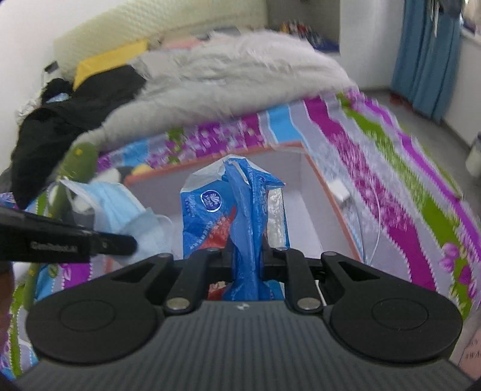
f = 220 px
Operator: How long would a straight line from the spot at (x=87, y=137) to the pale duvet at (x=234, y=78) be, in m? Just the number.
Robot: 0.506
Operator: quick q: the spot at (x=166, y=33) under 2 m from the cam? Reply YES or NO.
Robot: YES
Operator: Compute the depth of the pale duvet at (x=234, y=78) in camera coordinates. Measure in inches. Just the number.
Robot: 27.2
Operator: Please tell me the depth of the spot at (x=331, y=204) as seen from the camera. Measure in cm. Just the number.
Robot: 27.0
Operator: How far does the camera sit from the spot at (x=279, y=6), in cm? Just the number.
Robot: 139.6
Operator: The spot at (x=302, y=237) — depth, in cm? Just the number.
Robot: 36.1
